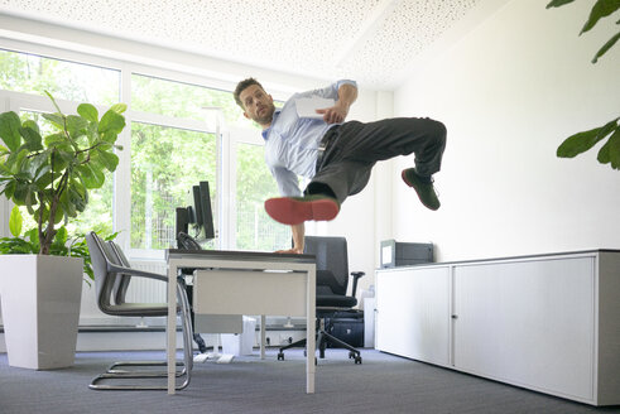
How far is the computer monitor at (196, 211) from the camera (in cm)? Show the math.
Endpoints: (193, 185), (199, 243)
Actual size: about 35.7 cm
Apparent size = sqrt((199 - 193)^2 + (243 - 185)^2) = 58 px
Focal length: about 560 px
Depth = focal length * actual size / apparent size = 560 * 35.7 / 58 = 344.7 cm
